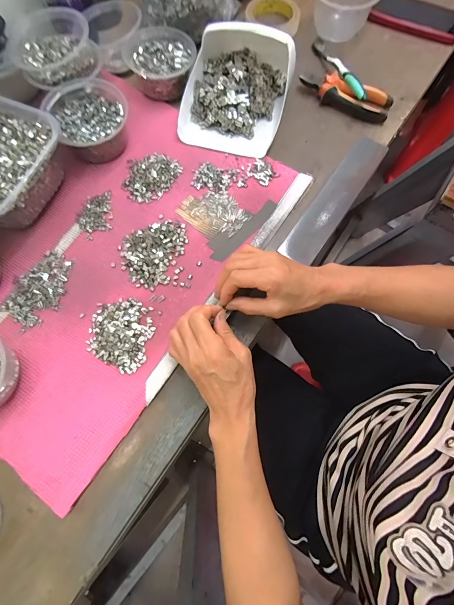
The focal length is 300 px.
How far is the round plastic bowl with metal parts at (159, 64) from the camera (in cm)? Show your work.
Edges: (159, 26), (159, 101)
True size ≈ 12.1 cm
Apparent size = 101 - 26 = 75 px
Distance = focal length * true size / apparent size = 300 * 12.1 / 75 = 48.4 cm
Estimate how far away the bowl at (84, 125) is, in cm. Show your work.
Edges: (40, 108), (128, 108)
True size ≈ 12.9 cm
Apparent size = 128 - 40 = 88 px
Distance = focal length * true size / apparent size = 300 * 12.9 / 88 = 44.0 cm
